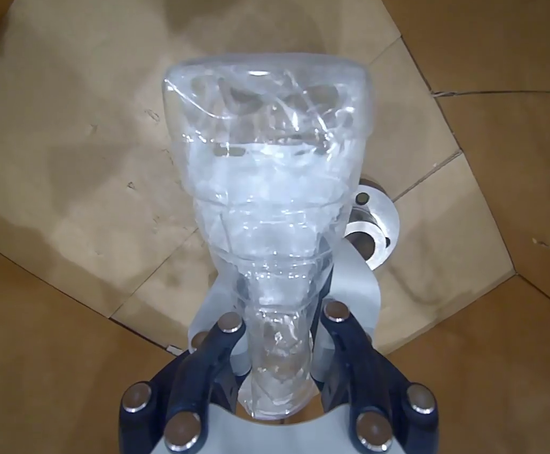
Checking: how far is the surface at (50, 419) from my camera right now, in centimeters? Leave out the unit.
10.9
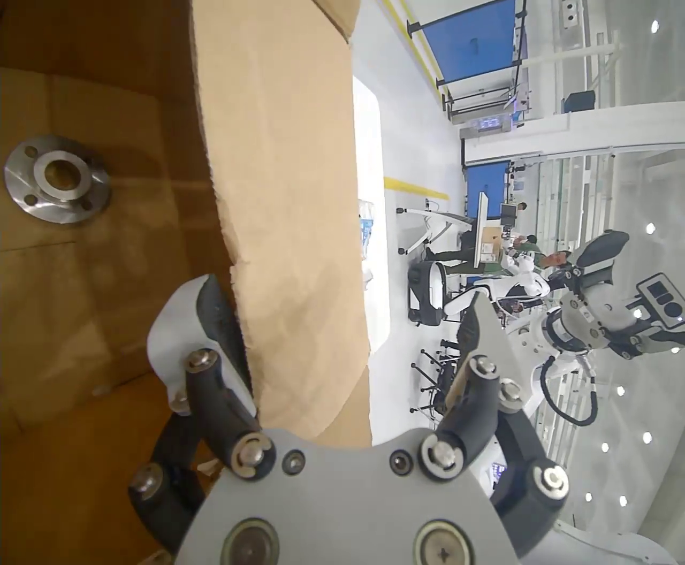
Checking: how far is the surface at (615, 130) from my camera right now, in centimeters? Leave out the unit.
337.0
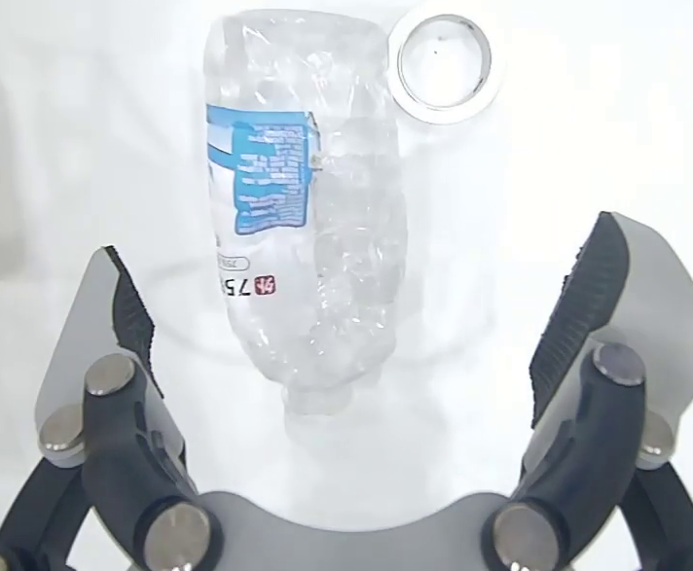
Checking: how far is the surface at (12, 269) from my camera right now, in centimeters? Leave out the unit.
25.0
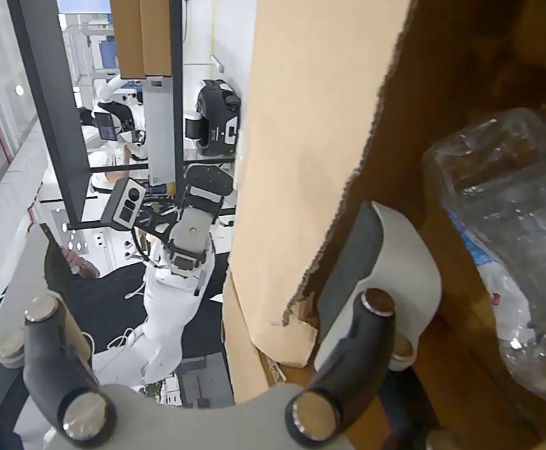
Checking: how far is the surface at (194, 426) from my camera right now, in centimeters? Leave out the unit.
5.9
